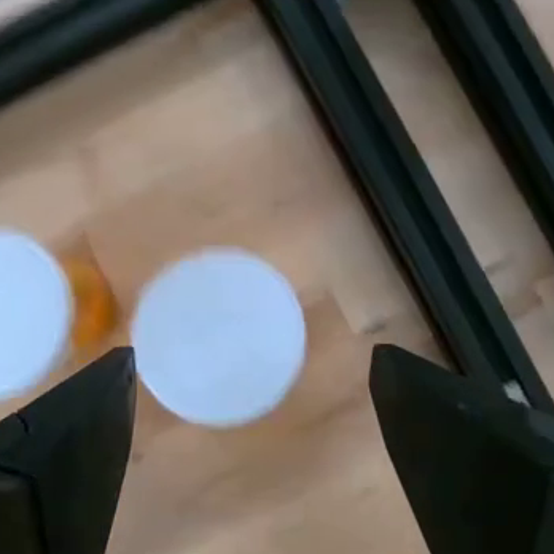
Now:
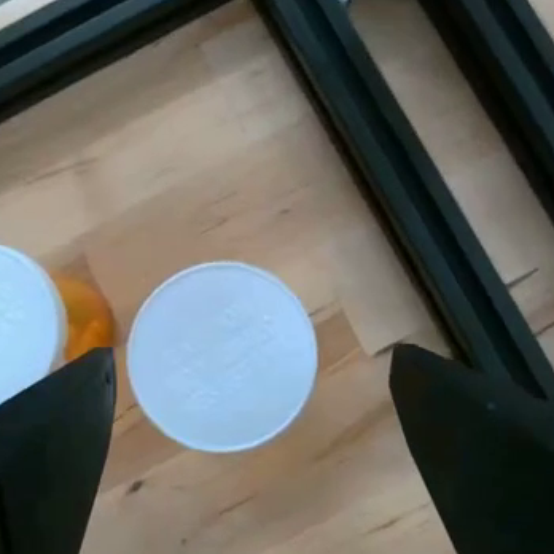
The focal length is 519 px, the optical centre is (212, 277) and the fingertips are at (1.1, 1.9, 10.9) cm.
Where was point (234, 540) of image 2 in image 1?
[229, 504]
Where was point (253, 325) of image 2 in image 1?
[248, 310]
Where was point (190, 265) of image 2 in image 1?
[188, 248]
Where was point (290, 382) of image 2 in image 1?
[279, 362]
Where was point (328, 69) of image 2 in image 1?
[322, 64]
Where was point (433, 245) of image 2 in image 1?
[417, 234]
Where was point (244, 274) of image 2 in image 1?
[240, 264]
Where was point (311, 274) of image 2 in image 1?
[301, 258]
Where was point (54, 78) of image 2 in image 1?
[58, 68]
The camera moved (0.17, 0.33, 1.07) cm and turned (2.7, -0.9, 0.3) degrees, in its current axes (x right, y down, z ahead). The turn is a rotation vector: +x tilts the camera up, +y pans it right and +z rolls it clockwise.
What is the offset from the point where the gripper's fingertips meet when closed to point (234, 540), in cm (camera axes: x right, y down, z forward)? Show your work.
In image 1: (229, 504)
Lens distortion: small
Corrected for the turn = (229, 504) rotated by (-2.7, 0.9, -0.3) degrees = (239, 534)
Parallax in y = 534 - 540 = -6 px, too small to triangulate
Depth by eye: about 18.2 cm
Right of the camera = (x - centre x) * depth / focal length = (234 - 212) * 18.2 / 519 = 0.8 cm
Down from the camera = (y - centre y) * depth / focal length = (540 - 277) * 18.2 / 519 = 9.2 cm
From the fingertips = (right, down, depth) - fingertips = (0.8, 9.2, 18.2) - (1.1, 1.9, 10.9) = (-0.3, 7.3, 7.3) cm
Between the fingers? no
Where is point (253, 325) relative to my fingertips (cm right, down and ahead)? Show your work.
In image 1: (248, 310)
Lens distortion: small
Corrected for the turn = (248, 310) rotated by (-2.7, 0.9, -0.3) degrees = (257, 334)
Parallax in y = 334 - 325 = 9 px, too small to triangulate
Depth by eye: about 11.6 cm
Right of the camera = (x - centre x) * depth / focal length = (253 - 212) * 11.6 / 519 = 0.9 cm
Down from the camera = (y - centre y) * depth / focal length = (325 - 277) * 11.6 / 519 = 1.1 cm
From the fingertips = (right, down, depth) - fingertips = (0.9, 1.1, 11.6) - (1.1, 1.9, 10.9) = (-0.2, -0.8, 0.7) cm
Between the fingers? maybe
